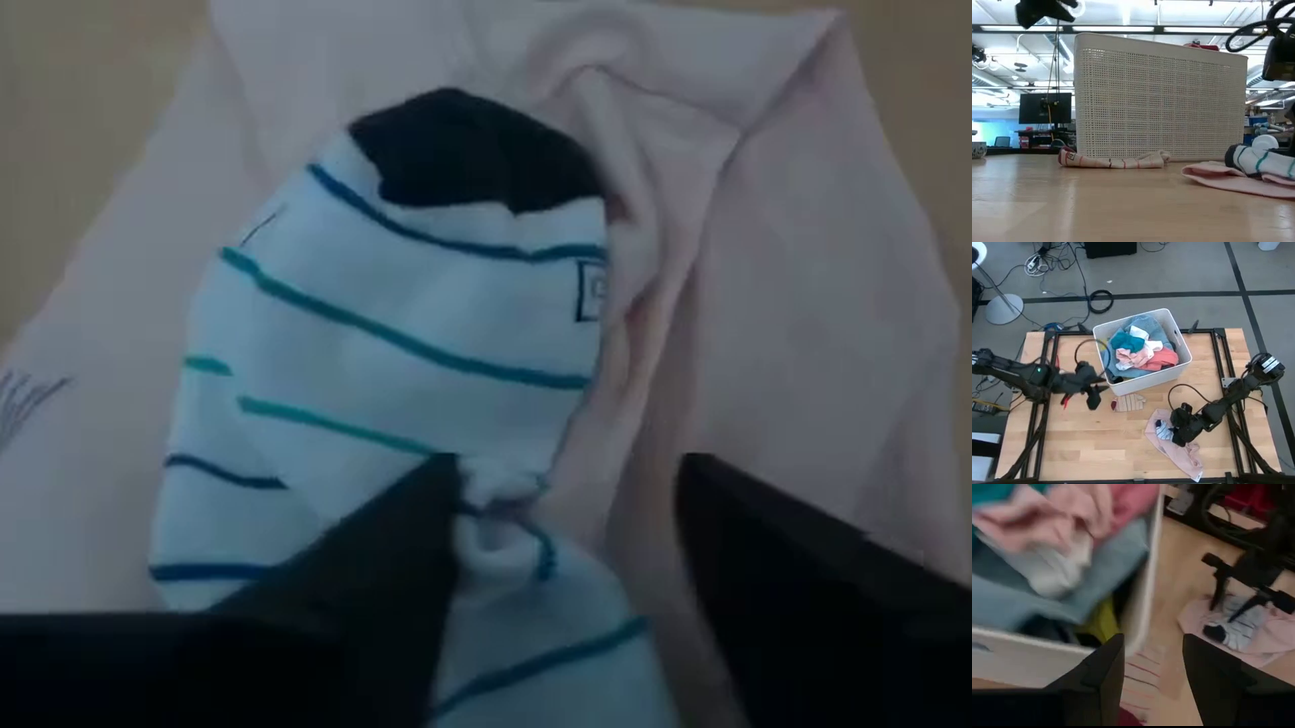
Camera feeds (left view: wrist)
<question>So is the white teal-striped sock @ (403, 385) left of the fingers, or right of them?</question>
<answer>Left.</answer>
